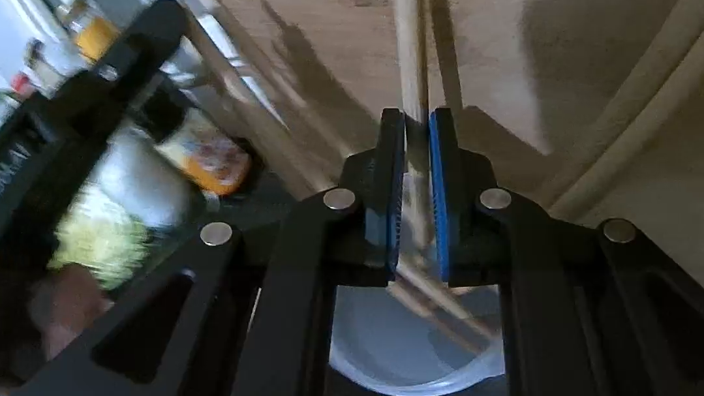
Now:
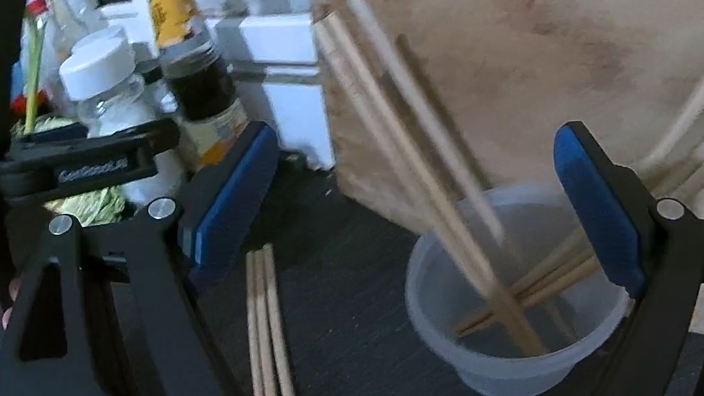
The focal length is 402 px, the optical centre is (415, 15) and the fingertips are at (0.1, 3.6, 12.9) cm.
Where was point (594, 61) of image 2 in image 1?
[432, 32]
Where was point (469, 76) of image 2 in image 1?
[333, 60]
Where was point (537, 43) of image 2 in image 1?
[369, 17]
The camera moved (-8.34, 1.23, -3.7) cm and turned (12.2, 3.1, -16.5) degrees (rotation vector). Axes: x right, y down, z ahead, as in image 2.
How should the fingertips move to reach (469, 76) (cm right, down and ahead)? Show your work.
Match in image 1: (333, 60)
Lens distortion: small
Without the rotation = (333, 60) rotated by (-12.2, -3.1, 16.5) degrees = (284, 120)
Shift in x = 284 - 469 = -185 px
Pixels from centre = 284 - 415 = -131 px
Depth = (focal length · move right - pixels from centre · move ahead) / shift = (402 · (-8.34) - (-131) · (-3.7)) / (-185) = (-3352.68 - 484.7) / (-185) = -3837.38 / (-185) = 20.7 cm
Right of the camera = (x - centre x) · depth / focal length = (469 - 415) · 20.7 / 402 = 2.8 cm
Down from the camera = (y - centre y) · depth / focal length = (76 - 15) · 20.7 / 402 = 3.1 cm
From the fingertips = (right, down, depth) - fingertips = (2.8, 3.1, 20.7) - (0.1, 3.6, 12.9) = (2.7, -0.5, 7.8) cm
Would the fingertips close on that exact spot? no
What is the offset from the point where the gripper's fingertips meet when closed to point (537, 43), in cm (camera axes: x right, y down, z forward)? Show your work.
Match in image 1: (369, 17)
Lens distortion: small
Without the rotation = (369, 17) rotated by (-12.2, -3.1, 16.5) degrees = (335, 86)
Shift in x = 335 - 537 = -202 px
Pixels from centre = 335 - 415 = -80 px
Depth = (focal length · move right - pixels from centre · move ahead) / shift = (402 · (-8.34) - (-80) · (-3.7)) / (-202) = (-3352.68 - 296) / (-202) = -3648.68 / (-202) = 18.1 cm
Right of the camera ≈ 5.7 cm
Down from the camera ≈ 1.3 cm
From the fingertips = (right, down, depth) - fingertips = (5.7, 1.3, 18.1) - (0.1, 3.6, 12.9) = (5.6, -2.3, 5.2) cm
Would the fingertips close on that exact spot? no
